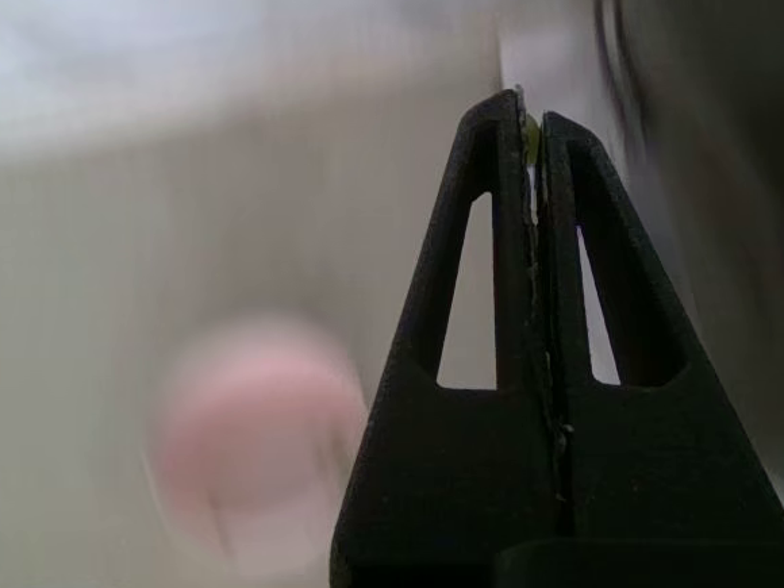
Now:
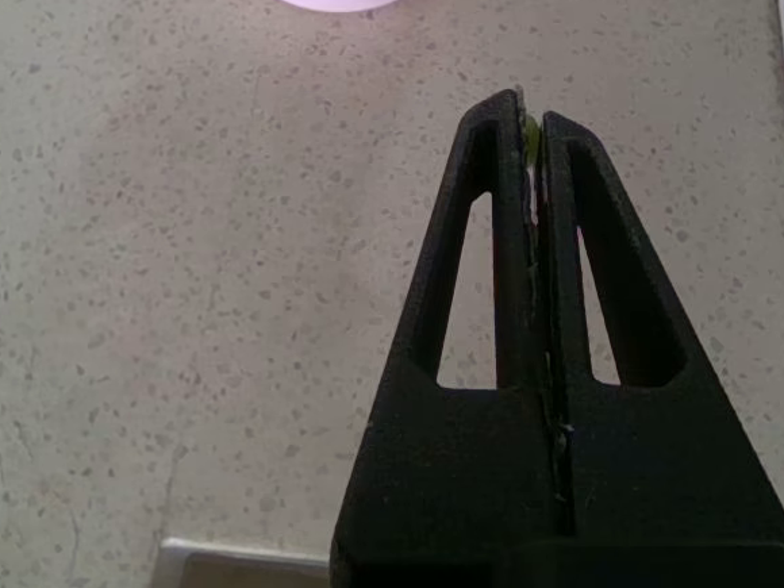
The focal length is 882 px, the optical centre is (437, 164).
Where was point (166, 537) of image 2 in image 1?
out of view
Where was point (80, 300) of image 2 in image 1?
out of view
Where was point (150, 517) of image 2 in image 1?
out of view
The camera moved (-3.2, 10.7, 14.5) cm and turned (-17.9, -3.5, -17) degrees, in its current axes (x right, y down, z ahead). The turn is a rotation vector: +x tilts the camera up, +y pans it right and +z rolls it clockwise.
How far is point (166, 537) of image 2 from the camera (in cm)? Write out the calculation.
Match in image 1: out of view, so can't triangulate
Estimated depth ~ 27.2 cm
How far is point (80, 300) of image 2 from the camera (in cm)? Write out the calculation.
Match in image 1: out of view, so can't triangulate
Estimated depth ~ 30.9 cm
